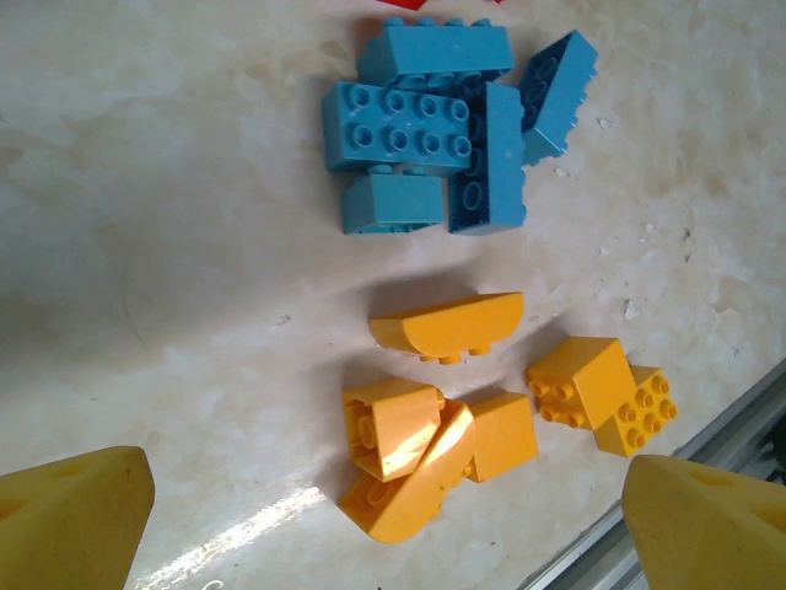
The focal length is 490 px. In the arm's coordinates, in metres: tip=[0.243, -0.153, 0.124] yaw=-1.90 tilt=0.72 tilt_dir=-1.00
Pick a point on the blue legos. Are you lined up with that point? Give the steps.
Blue legos: at (430, 123)
Going straight down, the gripper lands at: (254, 405)
Offset right in the picture: about 0.067 m
Offset up in the picture: about 0.121 m
Picture right, in the arm's axes = (cos(yaw), sin(yaw)) = (cos(-1.90), sin(-1.90)) = (-0.323, -0.946)
Picture up, in the arm's axes = (-sin(yaw), cos(yaw)) = (0.946, -0.323)
Move = offset right * picture right + offset up * picture up = 0.067 * (-0.323, -0.946) + 0.121 * (0.946, -0.323) = (0.093, -0.102) m
Target = tip + move = (0.243, -0.153) + (0.093, -0.102) = (0.336, -0.255) m
Length of the move = sqrt(0.093^2 + (-0.102)^2) = 0.138 m
Lined up (within 0.02 m)? 0.138 >= 0.02, so no
